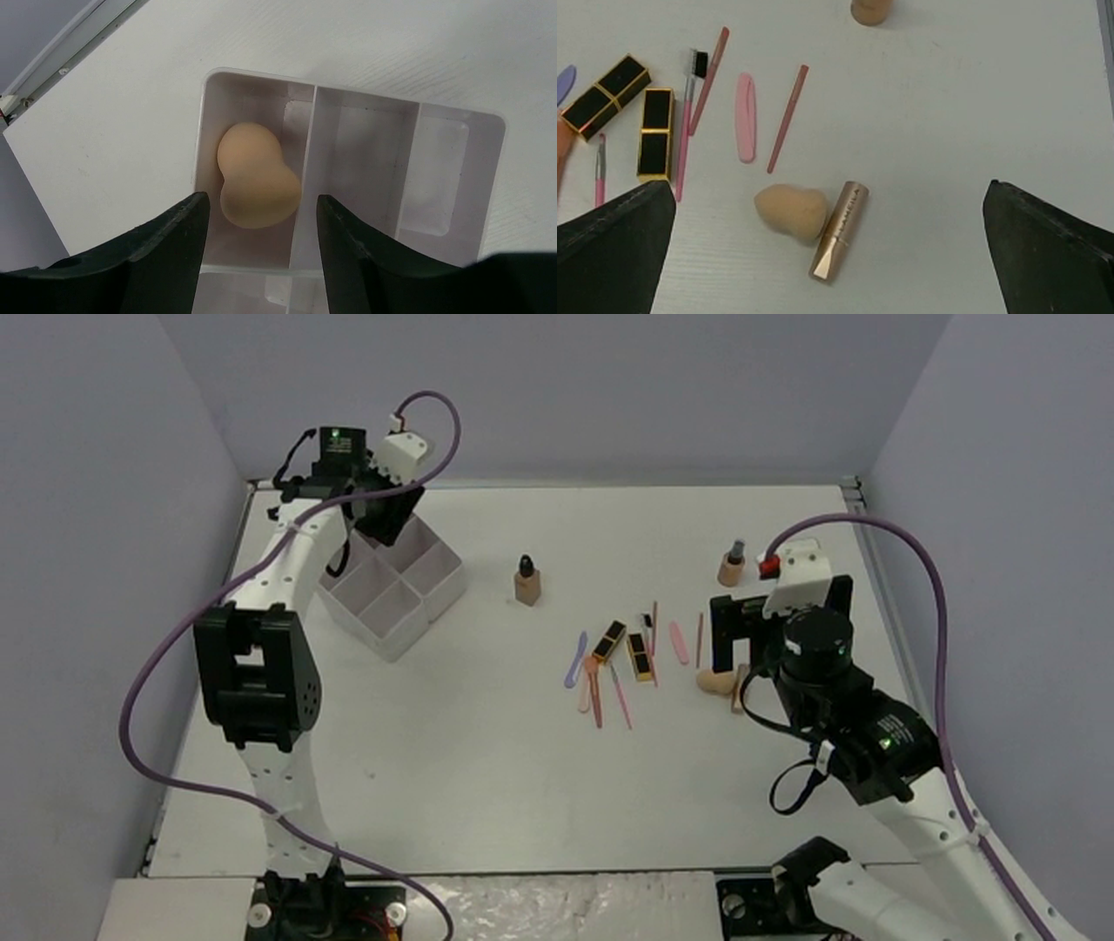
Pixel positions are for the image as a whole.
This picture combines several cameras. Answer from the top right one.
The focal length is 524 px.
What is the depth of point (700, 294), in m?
0.383
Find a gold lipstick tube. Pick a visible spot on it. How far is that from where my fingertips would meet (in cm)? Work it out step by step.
Where the fingertips would meet: pixel (825, 191), depth ≈ 14.9 cm
Gold lipstick tube: pixel (840, 231), depth ≈ 39.8 cm
Ahead = object depth − fingertip depth = 39.8 − 14.9 = 24.9 cm
Right of the fingertips ≈ 1.2 cm
Down from the fingertips ≈ 6.5 cm
Distance = √(ahead² + right² + down²) = √(24.9² + 1.2² + 6.5²) = 25.8 cm
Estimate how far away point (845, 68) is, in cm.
47.2
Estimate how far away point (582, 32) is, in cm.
44.8
